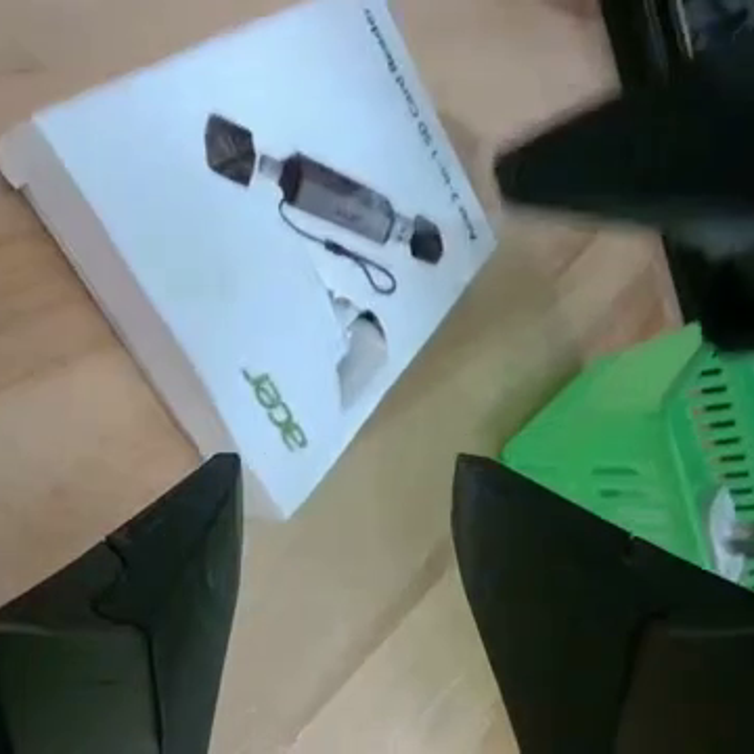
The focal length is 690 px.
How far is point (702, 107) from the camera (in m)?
0.13
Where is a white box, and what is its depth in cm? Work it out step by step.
Pixel: (241, 179)
Endpoints: (173, 59), (397, 377)
Span in pixels = √((397 - 173)² + (377 - 59)²) = 389 px
True span ≈ 8.2 cm
Depth = focal length × true span / span in pixels = 690 × 8.2 / 389 = 14.5 cm
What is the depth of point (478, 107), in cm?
23.1
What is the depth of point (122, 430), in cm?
12.2
